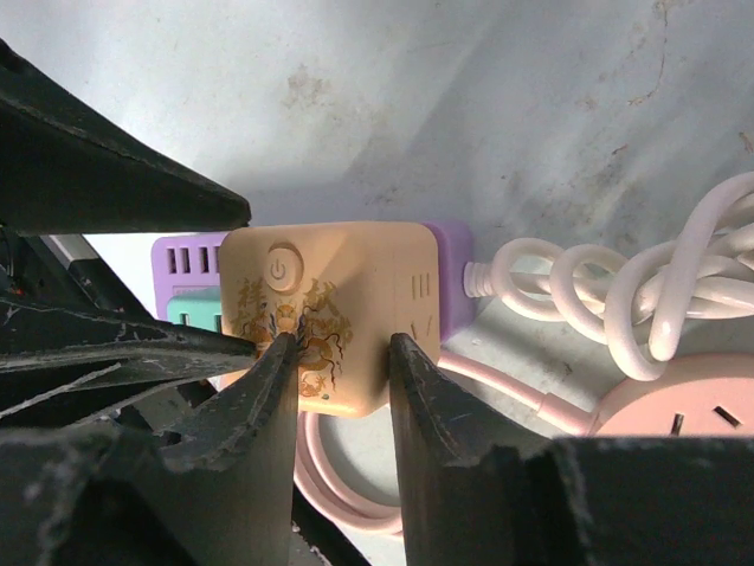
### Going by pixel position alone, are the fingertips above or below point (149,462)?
Above.

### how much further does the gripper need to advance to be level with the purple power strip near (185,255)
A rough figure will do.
About 8 cm.

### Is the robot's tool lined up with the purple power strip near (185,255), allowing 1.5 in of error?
No.

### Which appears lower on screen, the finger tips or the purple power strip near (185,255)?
The finger tips.

